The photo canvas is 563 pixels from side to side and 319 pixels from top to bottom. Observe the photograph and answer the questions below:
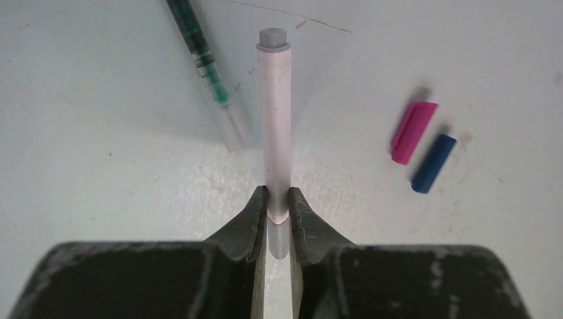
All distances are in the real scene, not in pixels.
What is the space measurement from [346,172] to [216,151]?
0.086 m

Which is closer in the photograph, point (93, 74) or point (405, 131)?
point (93, 74)

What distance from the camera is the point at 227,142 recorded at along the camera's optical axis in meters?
0.167

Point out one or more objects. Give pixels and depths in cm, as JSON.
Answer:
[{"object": "loose magenta cap", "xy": [413, 131], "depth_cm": 17.5}, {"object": "loose blue cap", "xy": [433, 163], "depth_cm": 18.9}, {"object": "white-barrelled pen", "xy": [275, 119], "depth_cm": 11.6}]

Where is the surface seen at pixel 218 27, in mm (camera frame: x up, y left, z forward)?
(66, 33, 142)

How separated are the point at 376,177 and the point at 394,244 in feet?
0.228

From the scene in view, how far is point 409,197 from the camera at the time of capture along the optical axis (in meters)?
0.208

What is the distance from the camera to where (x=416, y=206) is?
0.213 m

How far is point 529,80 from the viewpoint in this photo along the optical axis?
185mm

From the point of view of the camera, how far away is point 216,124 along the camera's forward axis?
6.37 inches

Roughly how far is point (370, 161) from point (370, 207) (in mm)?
36

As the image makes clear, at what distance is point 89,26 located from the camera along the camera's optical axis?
132 millimetres

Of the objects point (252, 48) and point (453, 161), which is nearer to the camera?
point (252, 48)

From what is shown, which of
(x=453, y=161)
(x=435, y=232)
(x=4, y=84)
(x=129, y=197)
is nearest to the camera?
(x=4, y=84)

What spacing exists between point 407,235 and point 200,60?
19.5 cm

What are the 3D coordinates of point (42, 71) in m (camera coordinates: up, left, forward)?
(0.043, 0.117, 0.137)

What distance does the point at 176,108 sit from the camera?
155 millimetres

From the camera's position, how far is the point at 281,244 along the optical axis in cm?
15.7
